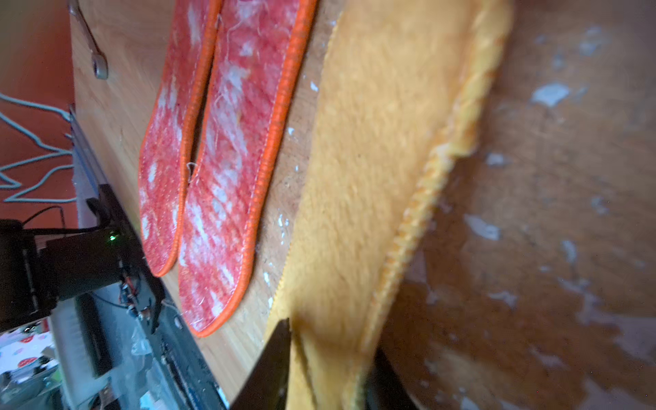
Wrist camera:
**Estimate depth: pixel <173, 121>. Tell me briefly.**
From the viewpoint of this photo, pixel <173, 121> is 15.6 cm away.

**Depth to pixel <296, 301>, please. Tell me briefly.**
The camera is separated from pixel <296, 301> by 9.5 cm.

**Okay, pixel <111, 355> versus pixel <256, 312>: which one's closer to the camera? Tell me briefly.**
Of pixel <256, 312> and pixel <111, 355>, the one nearer the lens is pixel <256, 312>.

**Can you measure pixel <293, 96> to pixel <296, 301>? Tell me briefly.**
The direct distance between pixel <293, 96> and pixel <296, 301> works out to 8.3 cm.

**Would you say pixel <264, 118> sits under 6 cm away from the camera? Write 1 for yes and 0 for no.**
0

**From the camera's point of view, is pixel <99, 255> more than 50 cm away? Write 1 for yes and 0 for no.**
0

**Pixel <293, 96> — depth? Tell me briefly.**
Pixel <293, 96> lies at roughly 10.2 cm from the camera.

**Estimate how far pixel <256, 312> lies from pixel <111, 355> in the physical scene. Tell me briefly.**
Going straight from pixel <111, 355> to pixel <256, 312> covers 57.5 cm.

